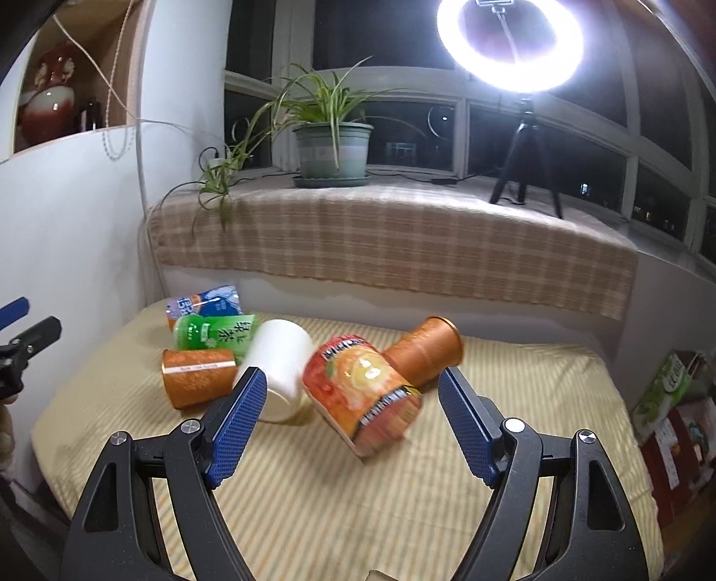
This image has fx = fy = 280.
Q1. Which one's nearer, the spot at (252, 326) or the striped bed seen at (403, 501)?
A1. striped bed seen at (403, 501)

Q2. Between the spot at (435, 484) and the spot at (497, 221), which is nearer the lens?
A2. spot at (435, 484)

Q3. I need to know which is nearer the camera, the spot at (232, 464) or the red-orange fruit cup seen at (363, 393).
A3. spot at (232, 464)

Q4. depth of the spot at (426, 272)
Give it in centimeters. Digits only.
A4. 37.7

Q5. The spot at (198, 173): how much farther than the spot at (351, 268) (centimeters)? Digits only.
A5. 18.0

Q6. Please compute the straight-line distance between the red-orange fruit cup seen at (363, 393) and the striped bed seen at (403, 501). Give it in centimeters. Digits only.
A6. 10.7

Q7. Distance of the spot at (435, 484) relative to the spot at (426, 272) (centimeters)? Digits only.
A7. 27.2

